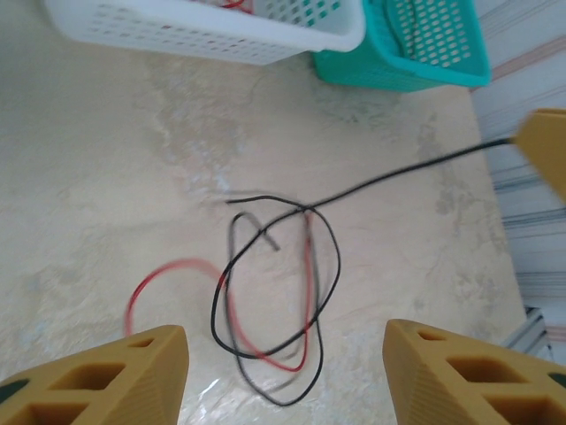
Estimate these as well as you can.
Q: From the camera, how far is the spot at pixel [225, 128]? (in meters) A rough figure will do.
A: 0.33 meters.
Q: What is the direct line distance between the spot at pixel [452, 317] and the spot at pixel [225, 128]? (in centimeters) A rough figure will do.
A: 41 centimeters.
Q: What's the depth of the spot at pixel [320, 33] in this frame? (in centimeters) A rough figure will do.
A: 27 centimeters.
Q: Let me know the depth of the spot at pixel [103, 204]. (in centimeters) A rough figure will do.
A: 25 centimeters.
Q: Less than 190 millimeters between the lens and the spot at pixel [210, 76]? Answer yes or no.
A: No.
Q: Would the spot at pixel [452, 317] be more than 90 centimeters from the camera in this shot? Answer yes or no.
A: No.
